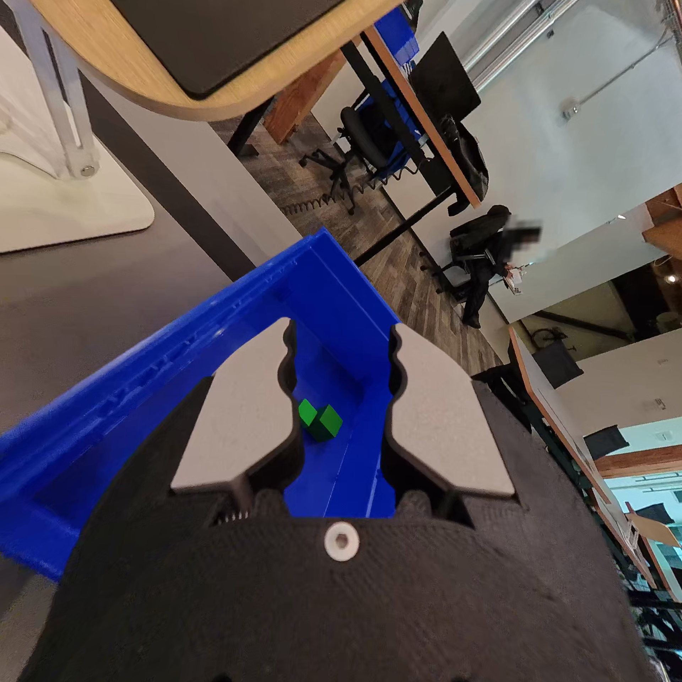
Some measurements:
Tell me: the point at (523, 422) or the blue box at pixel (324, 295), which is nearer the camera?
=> blue box at pixel (324, 295)
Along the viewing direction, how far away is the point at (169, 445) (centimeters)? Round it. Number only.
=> 7
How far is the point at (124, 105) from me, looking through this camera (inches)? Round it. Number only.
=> 12
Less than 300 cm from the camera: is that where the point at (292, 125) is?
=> yes
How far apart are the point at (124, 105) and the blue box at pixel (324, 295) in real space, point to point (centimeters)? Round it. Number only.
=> 30
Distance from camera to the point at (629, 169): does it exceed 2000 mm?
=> yes
